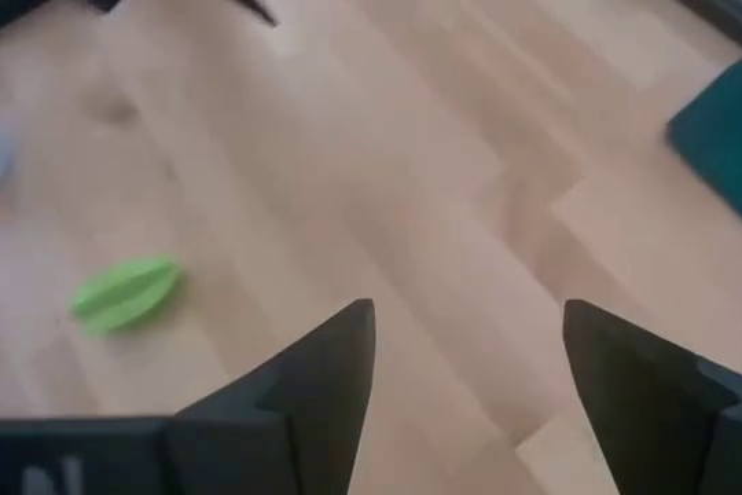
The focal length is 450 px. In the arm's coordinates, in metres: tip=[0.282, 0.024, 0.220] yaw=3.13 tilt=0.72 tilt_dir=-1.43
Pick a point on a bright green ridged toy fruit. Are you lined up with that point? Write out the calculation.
Bright green ridged toy fruit: at (125, 294)
Going straight down, the gripper lands at: (496, 383)
Offset right in the image ≈ -0.277 m
Offset up in the image ≈ 0.062 m
Image right, in the arm's axes = (cos(yaw), sin(yaw)) = (cos(3.13), sin(3.13)) = (-1.000, 0.012)
Image up, in the arm's axes = (-sin(yaw), cos(yaw)) = (-0.012, -1.000)
Move = offset right × image right + offset up × image up = -0.277 × (-1.000, 0.012) + 0.062 × (-0.012, -1.000) = (0.276, -0.065) m
New position = tip + move = (0.282, 0.024) + (0.276, -0.065) = (0.558, -0.041) m
Length of the move = √(0.276² + (-0.065)²) = 0.284 m
Lined up (within 0.02 m)? 0.284 ≥ 0.02, so no
